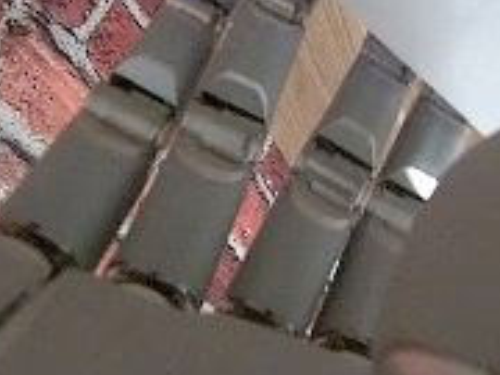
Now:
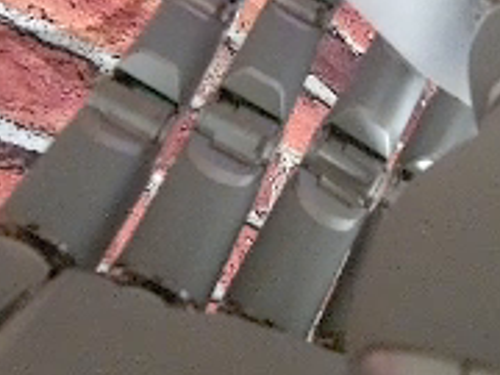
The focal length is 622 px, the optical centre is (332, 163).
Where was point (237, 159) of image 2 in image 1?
moved
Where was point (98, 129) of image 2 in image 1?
moved
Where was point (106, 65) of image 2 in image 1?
out of view
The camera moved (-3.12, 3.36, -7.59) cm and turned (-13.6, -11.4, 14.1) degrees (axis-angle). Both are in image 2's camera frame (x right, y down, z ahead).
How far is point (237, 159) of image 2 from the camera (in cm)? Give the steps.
Same point in image 1: it moved, so can't triangulate
Depth by eye ≈ 12.1 cm
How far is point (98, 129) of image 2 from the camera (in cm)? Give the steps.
Same point in image 1: it moved, so can't triangulate
Depth by eye ≈ 10.8 cm
